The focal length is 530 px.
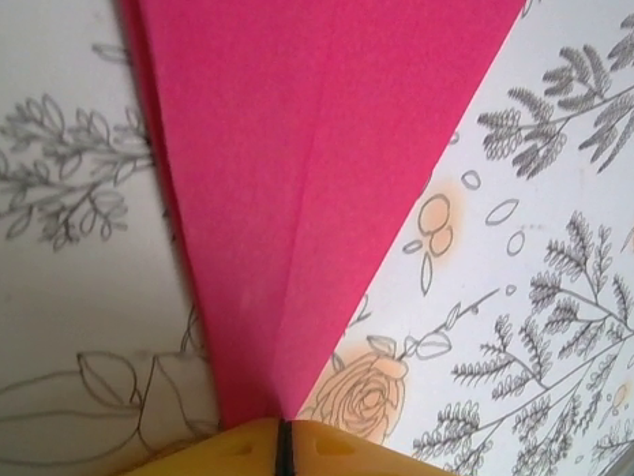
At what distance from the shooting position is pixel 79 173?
62mm

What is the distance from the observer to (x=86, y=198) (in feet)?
0.21

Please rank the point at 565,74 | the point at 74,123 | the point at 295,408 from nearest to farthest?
the point at 74,123
the point at 295,408
the point at 565,74

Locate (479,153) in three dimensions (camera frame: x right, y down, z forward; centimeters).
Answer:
(3.2, -1.7, 11.0)

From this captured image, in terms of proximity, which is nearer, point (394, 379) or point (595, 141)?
point (394, 379)

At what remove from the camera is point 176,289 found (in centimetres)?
7.4

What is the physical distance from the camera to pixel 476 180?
11.2 centimetres

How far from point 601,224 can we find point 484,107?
0.225 feet

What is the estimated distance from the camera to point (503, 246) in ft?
0.41

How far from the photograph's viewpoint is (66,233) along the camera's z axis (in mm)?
62

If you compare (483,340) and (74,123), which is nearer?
(74,123)

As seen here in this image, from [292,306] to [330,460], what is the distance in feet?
0.08

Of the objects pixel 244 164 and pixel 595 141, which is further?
pixel 595 141

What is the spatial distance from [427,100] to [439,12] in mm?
14

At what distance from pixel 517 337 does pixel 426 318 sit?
0.04 meters

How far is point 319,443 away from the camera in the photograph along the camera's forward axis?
0.262ft

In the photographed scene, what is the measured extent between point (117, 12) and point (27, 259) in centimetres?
3.1

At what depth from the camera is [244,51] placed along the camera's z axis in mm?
71

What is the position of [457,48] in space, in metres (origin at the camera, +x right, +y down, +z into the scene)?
(0.025, -0.033, 0.096)

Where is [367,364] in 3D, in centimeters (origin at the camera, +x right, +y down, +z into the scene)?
(1.0, 2.5, 10.5)

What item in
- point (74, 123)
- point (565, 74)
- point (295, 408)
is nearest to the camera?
point (74, 123)

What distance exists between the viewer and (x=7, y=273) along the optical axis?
0.06 metres
